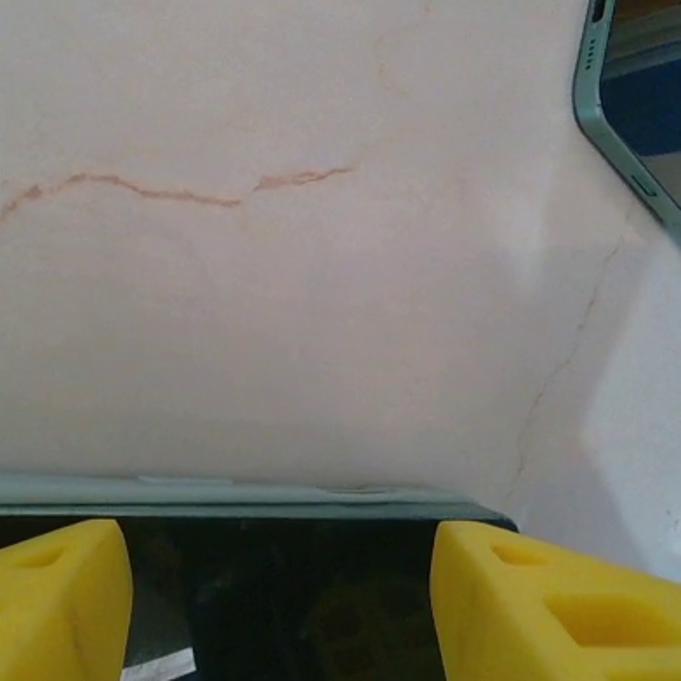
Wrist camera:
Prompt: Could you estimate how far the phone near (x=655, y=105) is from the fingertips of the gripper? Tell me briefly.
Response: 215 millimeters.

